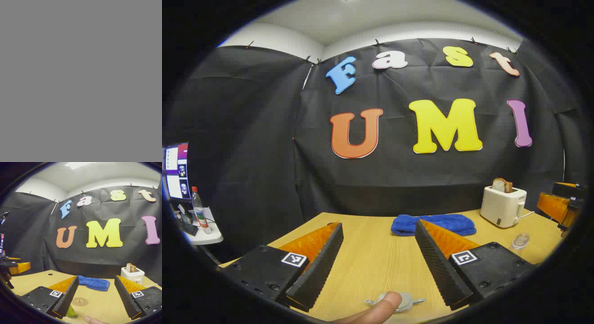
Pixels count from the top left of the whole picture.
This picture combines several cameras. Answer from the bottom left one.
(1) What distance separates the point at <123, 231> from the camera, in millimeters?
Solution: About 529 mm from the camera.
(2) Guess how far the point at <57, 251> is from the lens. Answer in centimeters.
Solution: Roughly 91.7 cm from the viewpoint.
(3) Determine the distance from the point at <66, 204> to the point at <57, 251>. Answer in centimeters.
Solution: 95.1 cm
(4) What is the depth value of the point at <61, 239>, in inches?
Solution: 36.6 in.
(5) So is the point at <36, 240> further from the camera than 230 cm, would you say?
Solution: No
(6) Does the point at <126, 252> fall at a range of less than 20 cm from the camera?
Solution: No
